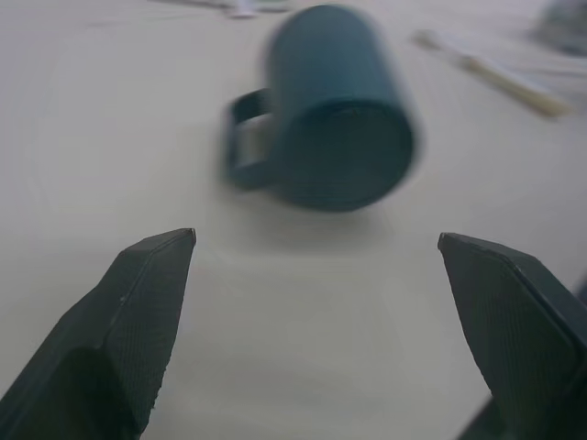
How much is the distance from the surface at (x=283, y=31) to the surface at (x=359, y=211)? Answer: Approximately 10.8 centimetres.
Find the real distance, not the image one, between the surface at (x=517, y=290) and the surface at (x=140, y=269). Answer: Approximately 7.1 centimetres.
Is the surface at (x=489, y=91) less than 70 centimetres out from the lens? Answer: Yes.
Give me the range from the camera to the surface at (x=562, y=287). Answer: Approximately 6.5 centimetres.
